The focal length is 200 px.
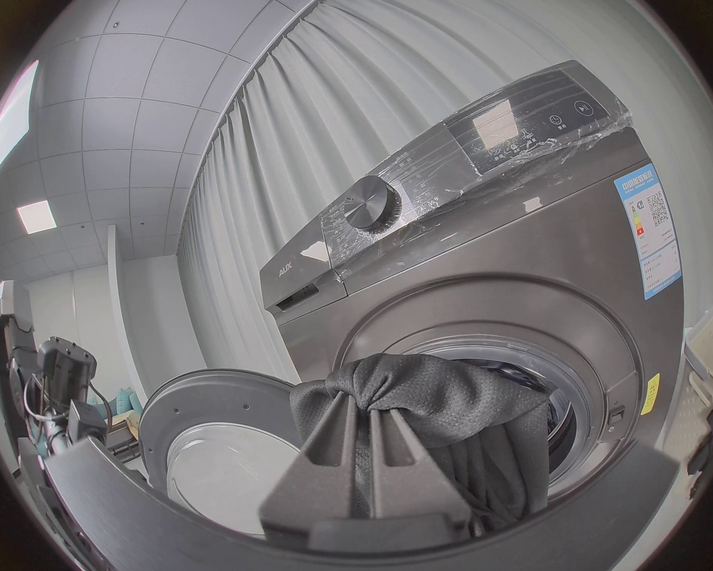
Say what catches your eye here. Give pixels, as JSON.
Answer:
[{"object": "garment", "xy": [450, 405]}]

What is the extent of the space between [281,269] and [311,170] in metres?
0.840

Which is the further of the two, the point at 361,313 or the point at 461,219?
the point at 361,313

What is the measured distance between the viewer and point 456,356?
0.629 feet

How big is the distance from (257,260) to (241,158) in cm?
88.5

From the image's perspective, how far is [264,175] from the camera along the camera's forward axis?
1129mm

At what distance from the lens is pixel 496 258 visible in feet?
0.500

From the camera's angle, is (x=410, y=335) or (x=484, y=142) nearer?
(x=484, y=142)

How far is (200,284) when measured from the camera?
2315 mm

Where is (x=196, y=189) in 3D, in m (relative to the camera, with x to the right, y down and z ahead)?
(-2.274, -1.353, 2.153)

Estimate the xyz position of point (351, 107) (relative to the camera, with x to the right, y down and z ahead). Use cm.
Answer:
(-2.9, -87.7, 76.9)

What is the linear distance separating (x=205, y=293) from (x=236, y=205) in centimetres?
146.0

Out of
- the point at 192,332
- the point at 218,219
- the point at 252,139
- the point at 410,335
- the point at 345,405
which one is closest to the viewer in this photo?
the point at 345,405

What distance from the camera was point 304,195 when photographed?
3.204 ft

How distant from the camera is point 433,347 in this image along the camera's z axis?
0.209 meters

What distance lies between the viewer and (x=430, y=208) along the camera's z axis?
17.0 centimetres

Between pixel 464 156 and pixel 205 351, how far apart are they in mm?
4013

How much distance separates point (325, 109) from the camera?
2.614 feet
